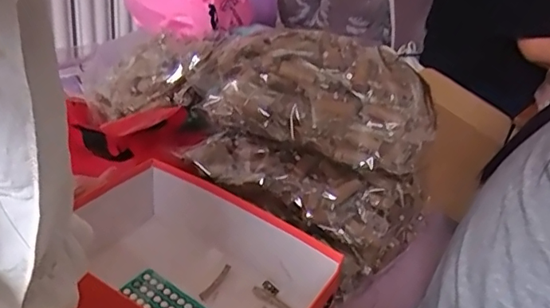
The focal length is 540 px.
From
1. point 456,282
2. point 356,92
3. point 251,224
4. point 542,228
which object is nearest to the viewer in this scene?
point 542,228

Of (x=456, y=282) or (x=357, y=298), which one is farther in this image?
(x=357, y=298)

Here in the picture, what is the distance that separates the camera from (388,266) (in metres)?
0.738

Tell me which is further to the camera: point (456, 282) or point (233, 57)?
point (233, 57)

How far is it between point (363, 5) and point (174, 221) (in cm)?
80.3

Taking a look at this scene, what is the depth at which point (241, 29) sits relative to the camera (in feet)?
3.519

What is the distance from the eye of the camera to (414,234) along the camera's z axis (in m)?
0.785

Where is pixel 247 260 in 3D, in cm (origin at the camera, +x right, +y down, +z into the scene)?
(-3.4, 13.3, 66.7)

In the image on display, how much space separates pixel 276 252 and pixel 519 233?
0.907 feet

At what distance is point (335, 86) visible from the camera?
73.6 cm

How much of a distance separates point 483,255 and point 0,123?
45.1 cm

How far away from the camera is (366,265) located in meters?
0.694

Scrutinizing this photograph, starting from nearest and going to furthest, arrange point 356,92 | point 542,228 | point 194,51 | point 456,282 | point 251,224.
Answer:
point 542,228 < point 456,282 < point 251,224 < point 356,92 < point 194,51

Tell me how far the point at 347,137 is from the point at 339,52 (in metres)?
0.144

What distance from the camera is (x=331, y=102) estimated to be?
2.313 ft

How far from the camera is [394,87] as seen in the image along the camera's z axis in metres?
0.729

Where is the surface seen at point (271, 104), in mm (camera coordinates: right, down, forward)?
(-5, -64, 689)

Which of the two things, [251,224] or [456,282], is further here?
[251,224]

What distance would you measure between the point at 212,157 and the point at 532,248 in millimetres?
421

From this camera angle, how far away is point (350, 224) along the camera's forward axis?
0.679m

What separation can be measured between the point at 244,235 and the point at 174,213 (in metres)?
0.107

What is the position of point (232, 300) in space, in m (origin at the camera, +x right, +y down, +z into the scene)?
(-0.054, 0.185, 0.674)

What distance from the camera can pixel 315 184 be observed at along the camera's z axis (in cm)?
68.6
